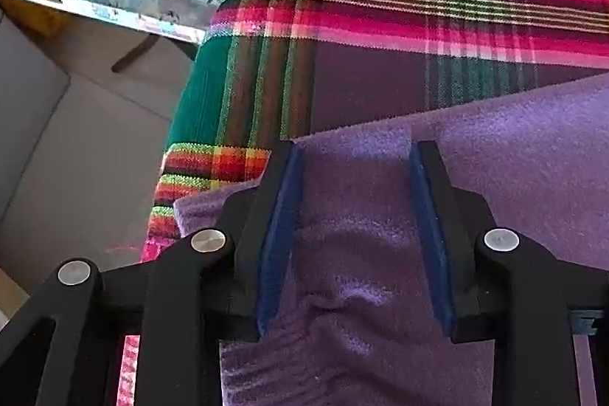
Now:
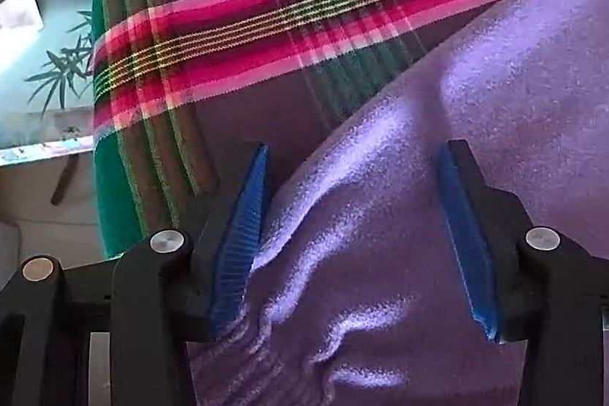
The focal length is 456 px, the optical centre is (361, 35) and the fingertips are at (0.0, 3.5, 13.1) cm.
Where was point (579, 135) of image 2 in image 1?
out of view
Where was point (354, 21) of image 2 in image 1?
[487, 33]
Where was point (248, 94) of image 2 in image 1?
[370, 55]
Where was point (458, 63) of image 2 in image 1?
[556, 108]
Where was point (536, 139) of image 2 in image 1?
[594, 208]
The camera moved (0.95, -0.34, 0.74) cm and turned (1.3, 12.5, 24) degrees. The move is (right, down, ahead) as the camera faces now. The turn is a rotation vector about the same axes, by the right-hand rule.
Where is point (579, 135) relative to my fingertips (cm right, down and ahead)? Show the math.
Match in image 1: out of view, so can't triangulate
Estimated depth ~ 12.6 cm
Right of the camera ~ 6.7 cm
Down from the camera ~ 3.1 cm
From the fingertips = (right, down, depth) - fingertips = (6.7, 3.1, 12.6) - (0.0, 3.5, 13.1) = (6.7, -0.4, -0.5) cm
Between the fingers? no
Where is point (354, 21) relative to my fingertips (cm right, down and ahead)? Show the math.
Match in image 1: (487, 33)
Lens distortion: too large to triangulate
Estimated depth ~ 15.0 cm
Right of the camera = (x - centre x) * depth / focal length = (354 - 361) * 15.0 / 456 = -0.2 cm
Down from the camera = (y - centre y) * depth / focal length = (21 - 35) * 15.0 / 456 = -0.5 cm
From the fingertips = (right, down, depth) - fingertips = (-0.2, -0.5, 15.0) - (0.0, 3.5, 13.1) = (-0.2, -4.0, 1.9) cm
Between the fingers? no
